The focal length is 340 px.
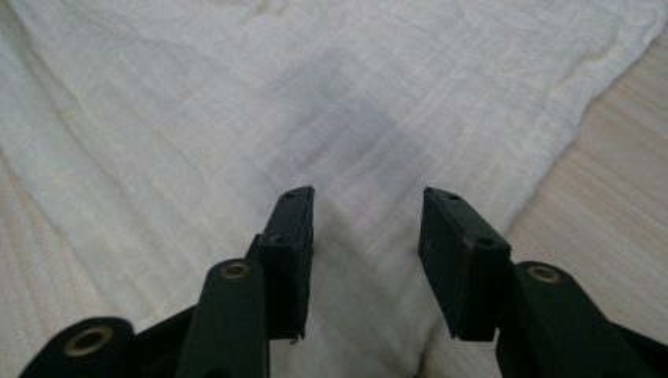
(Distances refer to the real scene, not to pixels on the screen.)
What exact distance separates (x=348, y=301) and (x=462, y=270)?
0.148 ft

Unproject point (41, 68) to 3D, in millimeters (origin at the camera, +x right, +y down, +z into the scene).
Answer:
(-127, -53, 149)

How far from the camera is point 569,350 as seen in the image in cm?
4.8

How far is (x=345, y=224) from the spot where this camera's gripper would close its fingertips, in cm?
0.6

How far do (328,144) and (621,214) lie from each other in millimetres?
104

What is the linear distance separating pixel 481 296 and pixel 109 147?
0.447 feet

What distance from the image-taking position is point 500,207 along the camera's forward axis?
117 mm

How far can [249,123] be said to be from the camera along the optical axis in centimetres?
13.4

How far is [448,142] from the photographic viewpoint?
129mm

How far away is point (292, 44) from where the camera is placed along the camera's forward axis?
152 millimetres

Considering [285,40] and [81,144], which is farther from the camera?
[285,40]

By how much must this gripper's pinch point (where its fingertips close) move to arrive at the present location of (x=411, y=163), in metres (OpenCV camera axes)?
(0.020, -0.018, 0.013)

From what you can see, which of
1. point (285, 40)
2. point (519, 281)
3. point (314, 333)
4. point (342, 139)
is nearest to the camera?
point (519, 281)

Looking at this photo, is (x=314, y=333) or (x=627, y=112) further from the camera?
(x=627, y=112)

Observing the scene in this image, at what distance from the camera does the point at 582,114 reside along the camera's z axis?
0.440 feet

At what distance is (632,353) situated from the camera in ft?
0.158

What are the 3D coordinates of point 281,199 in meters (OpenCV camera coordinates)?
(-0.013, 0.002, 0.089)

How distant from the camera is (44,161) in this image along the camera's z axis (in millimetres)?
128

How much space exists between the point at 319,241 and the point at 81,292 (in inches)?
3.02

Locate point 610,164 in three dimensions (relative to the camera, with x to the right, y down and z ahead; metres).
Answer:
(0.102, -0.009, 0.124)

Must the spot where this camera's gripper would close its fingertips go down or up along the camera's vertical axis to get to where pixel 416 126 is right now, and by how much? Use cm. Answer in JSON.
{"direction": "up", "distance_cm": 3.3}

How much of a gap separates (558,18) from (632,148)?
72 mm

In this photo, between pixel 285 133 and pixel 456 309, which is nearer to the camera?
pixel 456 309

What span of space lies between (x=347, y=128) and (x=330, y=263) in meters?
0.053

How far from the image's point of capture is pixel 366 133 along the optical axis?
0.429ft

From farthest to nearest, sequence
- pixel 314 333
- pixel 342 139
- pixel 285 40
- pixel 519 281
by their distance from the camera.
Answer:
pixel 285 40 → pixel 342 139 → pixel 314 333 → pixel 519 281

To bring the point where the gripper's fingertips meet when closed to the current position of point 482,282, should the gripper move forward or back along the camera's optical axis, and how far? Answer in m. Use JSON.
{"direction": "back", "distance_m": 0.045}
